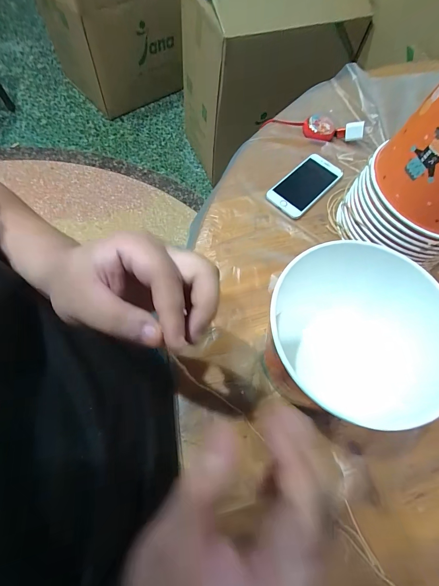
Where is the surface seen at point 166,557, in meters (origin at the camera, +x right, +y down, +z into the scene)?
(-0.027, 0.134, 0.147)

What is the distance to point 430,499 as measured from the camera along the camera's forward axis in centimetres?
31.2

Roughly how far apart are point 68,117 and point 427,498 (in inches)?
78.33

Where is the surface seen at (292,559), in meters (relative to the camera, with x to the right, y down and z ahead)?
(0.033, 0.122, 0.133)

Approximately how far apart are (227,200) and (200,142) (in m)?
1.268

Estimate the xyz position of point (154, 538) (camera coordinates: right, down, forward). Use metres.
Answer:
(-0.034, 0.129, 0.153)

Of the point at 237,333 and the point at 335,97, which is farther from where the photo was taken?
the point at 335,97

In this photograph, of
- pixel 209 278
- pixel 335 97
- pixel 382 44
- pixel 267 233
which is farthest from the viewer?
pixel 382 44

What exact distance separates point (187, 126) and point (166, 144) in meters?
0.154

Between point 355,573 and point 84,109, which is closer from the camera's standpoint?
point 355,573

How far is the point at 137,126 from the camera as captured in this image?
1.594 metres

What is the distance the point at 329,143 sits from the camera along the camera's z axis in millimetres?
507

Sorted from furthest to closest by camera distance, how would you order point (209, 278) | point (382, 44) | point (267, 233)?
1. point (382, 44)
2. point (267, 233)
3. point (209, 278)

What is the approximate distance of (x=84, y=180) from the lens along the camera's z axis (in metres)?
1.443

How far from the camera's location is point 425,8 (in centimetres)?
95.4

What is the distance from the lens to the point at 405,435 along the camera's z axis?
330mm

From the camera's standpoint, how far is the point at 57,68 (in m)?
1.710

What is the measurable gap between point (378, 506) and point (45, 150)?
1.825 metres

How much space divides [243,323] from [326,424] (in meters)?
0.151

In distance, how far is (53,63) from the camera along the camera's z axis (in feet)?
5.662

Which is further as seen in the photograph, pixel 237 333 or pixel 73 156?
pixel 73 156

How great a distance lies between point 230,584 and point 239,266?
318mm

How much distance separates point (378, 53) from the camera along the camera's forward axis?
43.08 inches
